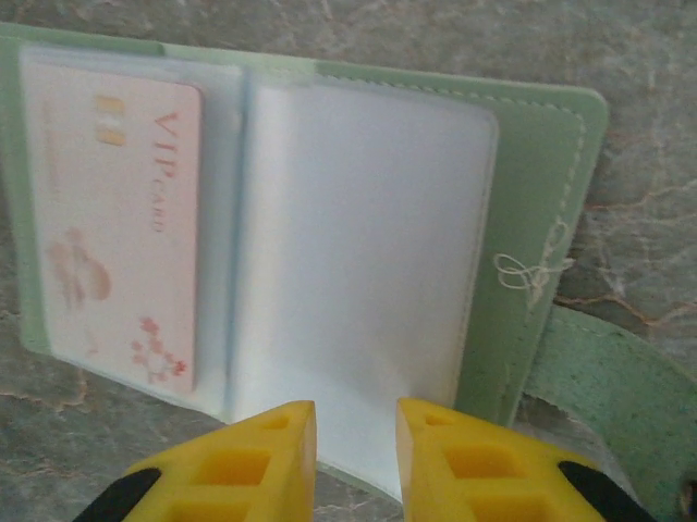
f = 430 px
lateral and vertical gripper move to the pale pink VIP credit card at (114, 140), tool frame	6 centimeters left; 5 centimeters up
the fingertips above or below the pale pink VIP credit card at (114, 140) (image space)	below
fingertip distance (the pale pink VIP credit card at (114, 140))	9 centimeters
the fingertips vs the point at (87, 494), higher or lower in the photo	higher
